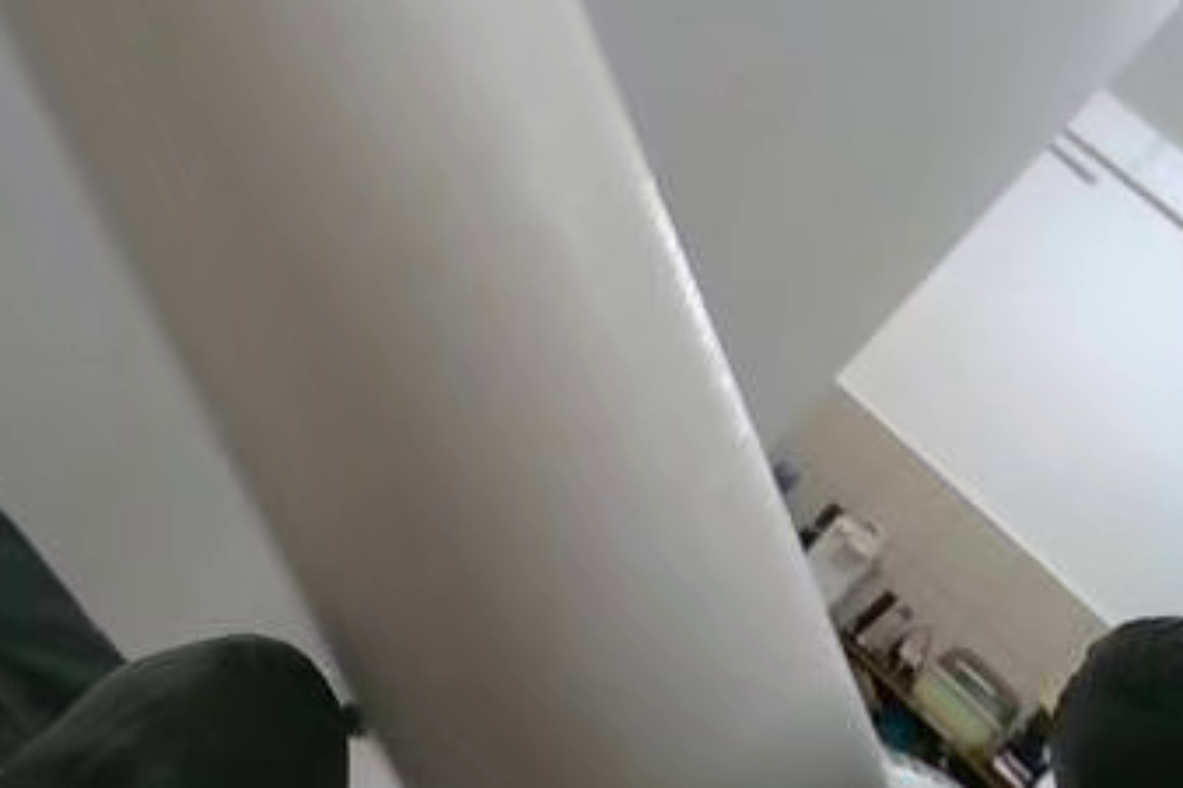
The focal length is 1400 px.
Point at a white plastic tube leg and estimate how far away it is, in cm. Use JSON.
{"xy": [288, 1], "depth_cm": 7.2}
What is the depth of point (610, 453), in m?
0.08
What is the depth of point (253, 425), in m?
0.08
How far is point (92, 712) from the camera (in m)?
0.08
